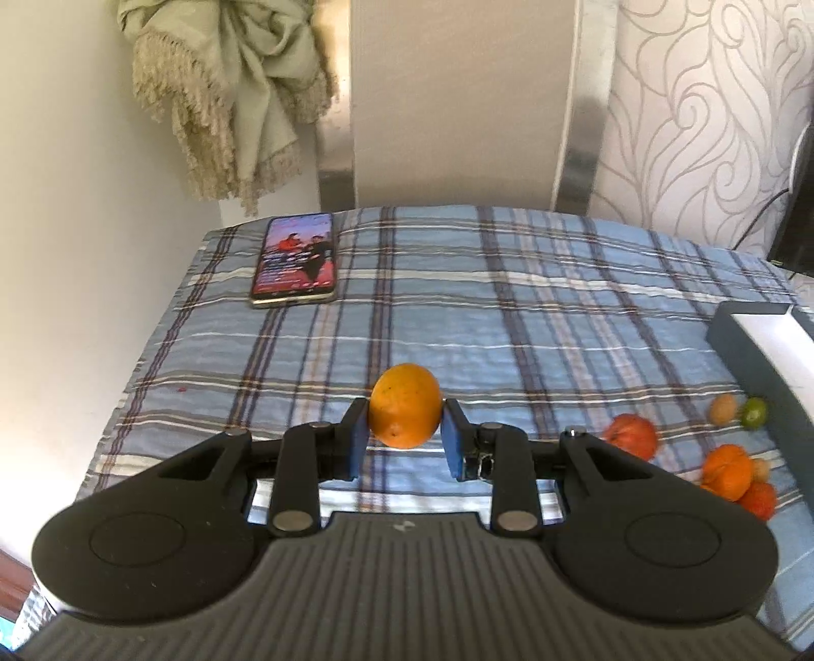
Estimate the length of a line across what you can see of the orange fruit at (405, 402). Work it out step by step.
True size ≈ 3.3 cm
Endpoints: (401, 448), (409, 363)
Size in pixels = sqrt((409 - 401)^2 + (448 - 363)^2) = 85 px
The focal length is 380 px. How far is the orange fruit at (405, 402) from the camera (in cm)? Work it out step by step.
Depth = focal length * true size / size in pixels = 380 * 3.3 / 85 = 14.8 cm
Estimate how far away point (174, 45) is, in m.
0.221
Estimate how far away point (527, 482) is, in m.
0.072
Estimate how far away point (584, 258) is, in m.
0.378
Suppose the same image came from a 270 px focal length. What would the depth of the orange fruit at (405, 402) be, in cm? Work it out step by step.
Depth = focal length * true size / size in pixels = 270 * 3.3 / 85 = 10.5 cm
